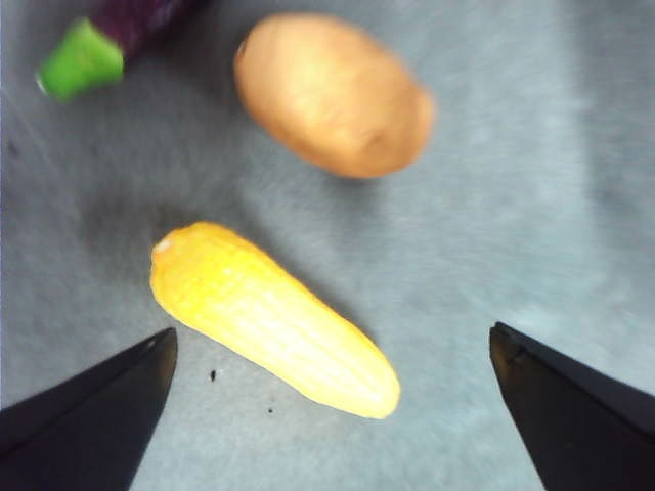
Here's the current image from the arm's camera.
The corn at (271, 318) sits 18.6 cm from the camera.
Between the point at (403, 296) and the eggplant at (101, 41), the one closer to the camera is the eggplant at (101, 41).
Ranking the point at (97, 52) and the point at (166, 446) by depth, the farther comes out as the point at (166, 446).
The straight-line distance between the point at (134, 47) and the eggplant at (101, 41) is 1.2 cm.
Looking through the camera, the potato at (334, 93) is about 18.5 cm away.
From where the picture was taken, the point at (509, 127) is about 30.2 cm away.
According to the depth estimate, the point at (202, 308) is 17.7 cm from the camera.
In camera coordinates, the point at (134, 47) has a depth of 18.5 cm.
